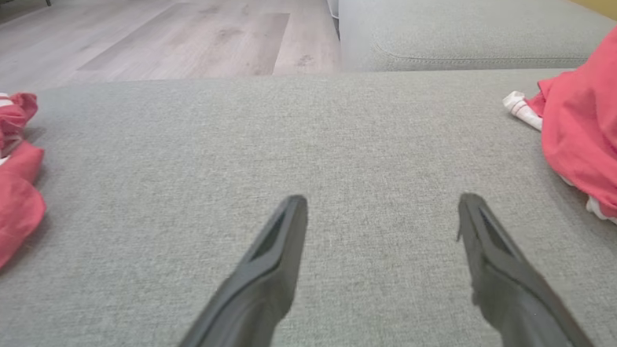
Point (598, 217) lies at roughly 18.5 cm from the camera.
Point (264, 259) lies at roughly 8.5 cm from the camera.
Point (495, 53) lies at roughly 56.5 cm from the camera.
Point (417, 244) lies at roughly 18.7 cm from the camera.
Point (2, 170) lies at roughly 22.5 cm from the camera.
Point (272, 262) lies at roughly 8.3 cm from the camera.
